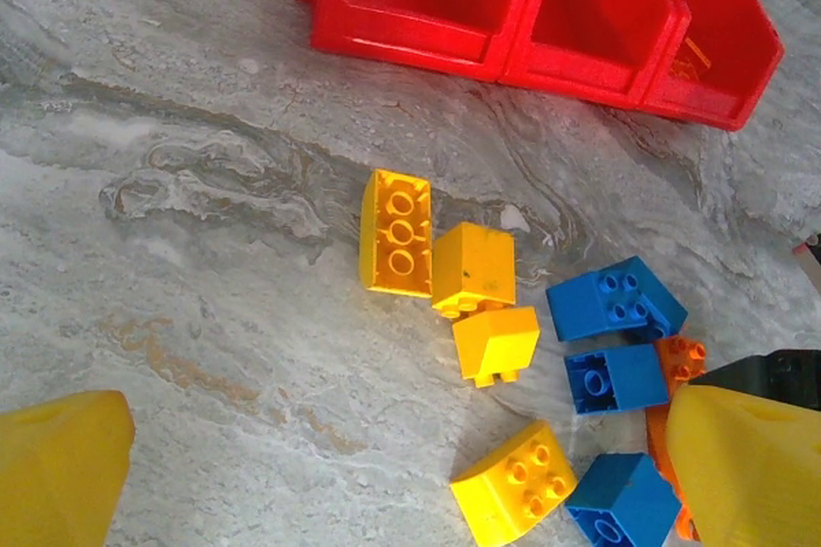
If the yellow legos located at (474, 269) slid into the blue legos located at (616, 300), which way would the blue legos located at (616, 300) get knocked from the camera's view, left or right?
right
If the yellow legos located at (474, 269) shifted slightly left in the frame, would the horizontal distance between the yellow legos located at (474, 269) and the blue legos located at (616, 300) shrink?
no
